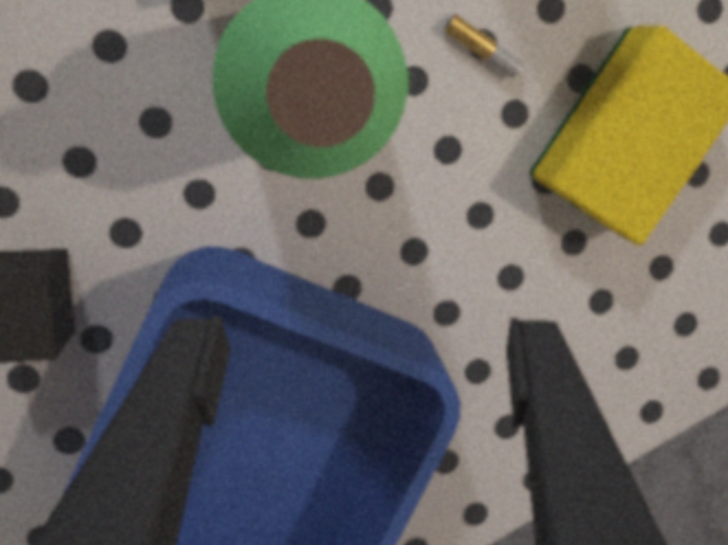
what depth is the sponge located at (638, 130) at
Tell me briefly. 0.342 meters.
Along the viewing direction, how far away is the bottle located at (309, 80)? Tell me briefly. Depth: 0.193 meters.
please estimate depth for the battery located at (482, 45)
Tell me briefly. I'd estimate 0.345 meters.
